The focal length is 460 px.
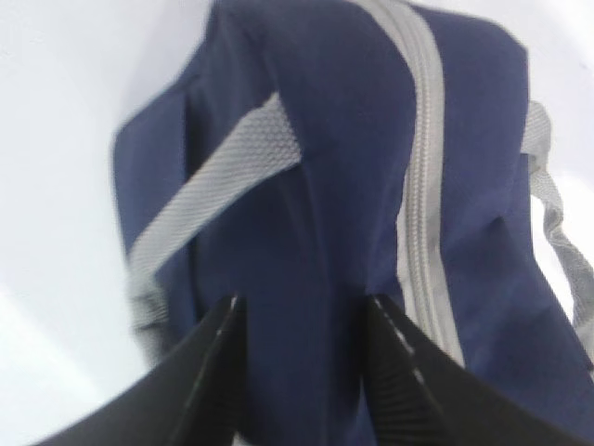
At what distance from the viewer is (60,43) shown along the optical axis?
29.3 cm

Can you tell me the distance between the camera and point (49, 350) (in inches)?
11.15

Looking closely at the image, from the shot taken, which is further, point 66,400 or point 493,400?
point 66,400

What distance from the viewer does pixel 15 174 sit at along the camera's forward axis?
0.283 m

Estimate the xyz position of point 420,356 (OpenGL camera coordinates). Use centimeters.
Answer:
(2.3, -2.8, -8.6)

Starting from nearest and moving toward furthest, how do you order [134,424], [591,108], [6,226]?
[134,424], [6,226], [591,108]

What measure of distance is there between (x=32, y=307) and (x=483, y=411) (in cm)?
28.7

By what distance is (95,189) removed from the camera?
29.4cm

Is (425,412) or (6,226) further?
(6,226)

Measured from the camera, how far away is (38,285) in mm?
283

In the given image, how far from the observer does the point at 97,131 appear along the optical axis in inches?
11.65

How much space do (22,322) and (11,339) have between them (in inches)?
0.45

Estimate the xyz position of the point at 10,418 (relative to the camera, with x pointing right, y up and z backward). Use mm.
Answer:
(-172, -127, -276)

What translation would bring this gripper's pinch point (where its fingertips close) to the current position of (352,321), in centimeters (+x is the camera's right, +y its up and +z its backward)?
(1.2, 0.2, -0.2)

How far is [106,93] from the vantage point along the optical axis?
29.8cm

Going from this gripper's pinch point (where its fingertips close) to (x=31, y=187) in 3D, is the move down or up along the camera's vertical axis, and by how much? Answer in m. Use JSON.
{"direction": "up", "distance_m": 0.044}

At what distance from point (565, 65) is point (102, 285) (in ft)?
1.329

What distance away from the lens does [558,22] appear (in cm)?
39.3

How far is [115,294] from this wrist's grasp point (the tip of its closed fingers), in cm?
21.1

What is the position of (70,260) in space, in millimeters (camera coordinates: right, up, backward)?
(-142, -33, -288)

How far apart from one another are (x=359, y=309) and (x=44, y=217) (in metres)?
0.240

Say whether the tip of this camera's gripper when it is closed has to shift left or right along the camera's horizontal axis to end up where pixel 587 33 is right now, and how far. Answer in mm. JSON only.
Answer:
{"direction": "right", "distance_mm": 252}

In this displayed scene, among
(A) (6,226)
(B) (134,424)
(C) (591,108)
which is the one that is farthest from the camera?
(C) (591,108)

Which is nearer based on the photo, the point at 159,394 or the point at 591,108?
the point at 159,394

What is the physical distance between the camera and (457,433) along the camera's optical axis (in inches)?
2.47

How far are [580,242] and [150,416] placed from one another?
41.3cm

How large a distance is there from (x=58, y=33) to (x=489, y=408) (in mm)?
320
